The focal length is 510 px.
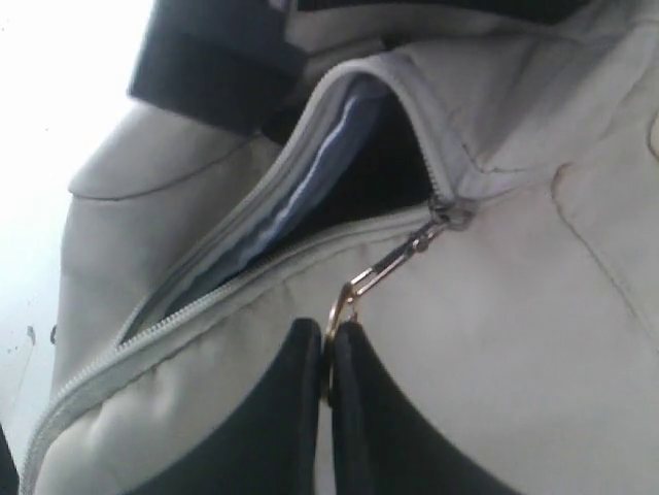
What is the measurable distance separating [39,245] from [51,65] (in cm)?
14.6

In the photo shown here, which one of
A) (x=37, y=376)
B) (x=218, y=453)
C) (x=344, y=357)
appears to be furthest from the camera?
(x=37, y=376)

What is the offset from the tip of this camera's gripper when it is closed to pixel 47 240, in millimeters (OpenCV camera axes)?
(-214, -21, 273)

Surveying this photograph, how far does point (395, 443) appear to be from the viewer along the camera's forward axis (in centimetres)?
7.1

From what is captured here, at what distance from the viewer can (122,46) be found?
378 mm

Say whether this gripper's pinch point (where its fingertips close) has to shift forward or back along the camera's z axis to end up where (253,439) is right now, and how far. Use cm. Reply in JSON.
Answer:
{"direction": "back", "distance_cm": 4.9}

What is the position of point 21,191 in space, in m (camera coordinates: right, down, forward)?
(-0.248, -0.029, 0.415)

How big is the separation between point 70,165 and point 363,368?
1.203 feet

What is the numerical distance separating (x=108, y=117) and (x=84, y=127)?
2.6 centimetres

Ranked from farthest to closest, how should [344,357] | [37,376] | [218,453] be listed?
[37,376] > [344,357] > [218,453]

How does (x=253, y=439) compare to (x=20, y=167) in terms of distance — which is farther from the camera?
(x=20, y=167)

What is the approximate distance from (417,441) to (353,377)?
20mm

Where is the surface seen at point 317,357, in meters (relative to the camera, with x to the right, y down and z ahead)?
(-0.002, 0.026, 0.100)

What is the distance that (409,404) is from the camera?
8.3 centimetres

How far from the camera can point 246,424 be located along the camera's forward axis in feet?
0.247

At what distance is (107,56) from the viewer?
384 mm

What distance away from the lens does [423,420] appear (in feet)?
0.257

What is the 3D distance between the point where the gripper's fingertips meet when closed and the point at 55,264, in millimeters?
336

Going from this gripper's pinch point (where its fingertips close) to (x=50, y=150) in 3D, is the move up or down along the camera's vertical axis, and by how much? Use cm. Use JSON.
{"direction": "up", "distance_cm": 9.2}

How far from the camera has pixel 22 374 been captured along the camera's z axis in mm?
390

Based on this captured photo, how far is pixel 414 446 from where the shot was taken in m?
0.071

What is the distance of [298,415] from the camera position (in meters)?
0.078

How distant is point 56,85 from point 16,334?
199 mm

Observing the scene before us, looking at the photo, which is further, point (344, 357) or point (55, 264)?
point (55, 264)

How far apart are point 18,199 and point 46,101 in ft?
0.271

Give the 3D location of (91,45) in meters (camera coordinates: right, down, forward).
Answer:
(-0.182, -0.139, 0.395)
